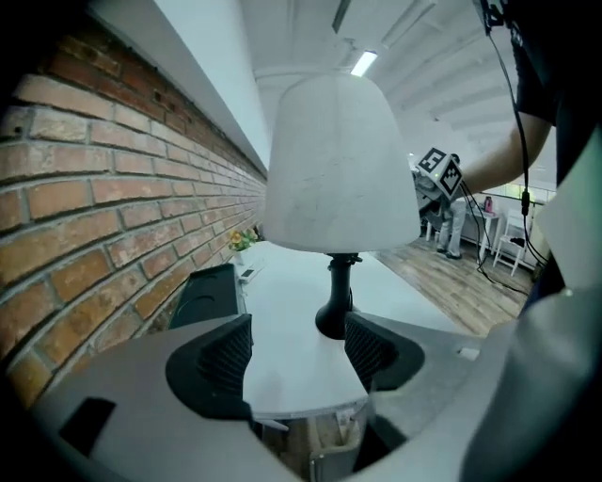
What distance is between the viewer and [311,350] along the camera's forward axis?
212mm

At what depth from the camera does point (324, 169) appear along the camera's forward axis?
0.10 m

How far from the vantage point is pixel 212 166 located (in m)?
0.58

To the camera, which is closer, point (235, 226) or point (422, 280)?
point (235, 226)

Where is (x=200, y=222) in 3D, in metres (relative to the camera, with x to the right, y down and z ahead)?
(-0.373, -0.080, 0.467)

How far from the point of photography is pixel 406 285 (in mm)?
323

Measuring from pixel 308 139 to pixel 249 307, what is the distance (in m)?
0.36

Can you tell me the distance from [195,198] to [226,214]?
10.65 inches

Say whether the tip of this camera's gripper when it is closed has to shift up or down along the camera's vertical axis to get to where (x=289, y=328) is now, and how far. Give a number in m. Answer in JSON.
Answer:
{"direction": "down", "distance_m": 0.118}

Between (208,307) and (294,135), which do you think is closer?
(294,135)

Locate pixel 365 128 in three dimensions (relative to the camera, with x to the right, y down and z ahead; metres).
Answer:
(0.056, -0.100, 0.097)

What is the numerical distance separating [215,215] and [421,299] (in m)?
0.80

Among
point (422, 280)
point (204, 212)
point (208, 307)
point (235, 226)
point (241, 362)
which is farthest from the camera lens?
point (422, 280)

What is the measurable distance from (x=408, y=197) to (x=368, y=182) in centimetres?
5.0

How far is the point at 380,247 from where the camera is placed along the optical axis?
10.7 cm

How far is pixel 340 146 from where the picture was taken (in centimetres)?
9.9

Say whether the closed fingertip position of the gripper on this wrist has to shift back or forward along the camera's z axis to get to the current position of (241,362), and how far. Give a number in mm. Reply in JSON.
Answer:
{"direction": "back", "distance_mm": 44}

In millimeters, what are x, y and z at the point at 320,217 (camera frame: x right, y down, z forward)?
(16, -21, 113)

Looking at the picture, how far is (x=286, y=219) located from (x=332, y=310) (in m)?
0.20

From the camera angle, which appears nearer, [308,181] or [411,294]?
[308,181]

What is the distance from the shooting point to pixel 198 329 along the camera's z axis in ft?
0.18

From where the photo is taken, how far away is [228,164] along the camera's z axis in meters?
0.79

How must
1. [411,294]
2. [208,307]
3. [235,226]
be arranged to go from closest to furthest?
1. [208,307]
2. [411,294]
3. [235,226]

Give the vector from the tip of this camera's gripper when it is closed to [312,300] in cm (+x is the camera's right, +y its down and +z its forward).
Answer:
(2.2, 8.7, 22.5)

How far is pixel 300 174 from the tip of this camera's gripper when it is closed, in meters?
0.11

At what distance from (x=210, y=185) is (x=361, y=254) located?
0.72 m

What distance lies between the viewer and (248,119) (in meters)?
0.85
